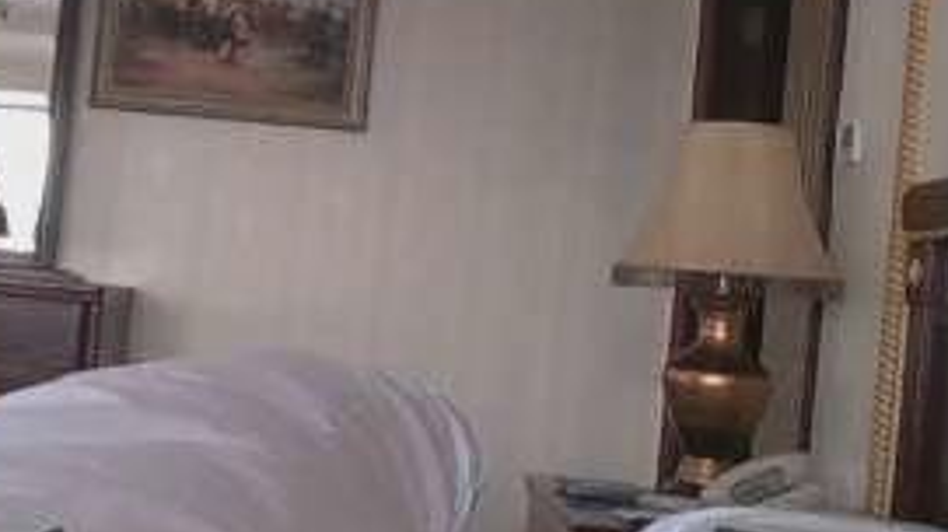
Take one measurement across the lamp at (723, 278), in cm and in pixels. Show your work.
Physical size ≈ 55.7 cm
Edges: (666, 399), (790, 137)
Size in the image = √((790 − 666)² + (399 − 137)²) = 290 px
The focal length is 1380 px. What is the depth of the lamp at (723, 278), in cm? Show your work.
Distance = focal length × physical size / size in the image = 1380 × 55.7 / 290 = 265.1 cm
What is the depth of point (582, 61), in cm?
398.3
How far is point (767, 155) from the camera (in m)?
2.594
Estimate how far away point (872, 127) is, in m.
2.567
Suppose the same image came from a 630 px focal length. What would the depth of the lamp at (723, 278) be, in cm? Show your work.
Distance = focal length × physical size / size in the image = 630 × 55.7 / 290 = 121.0 cm
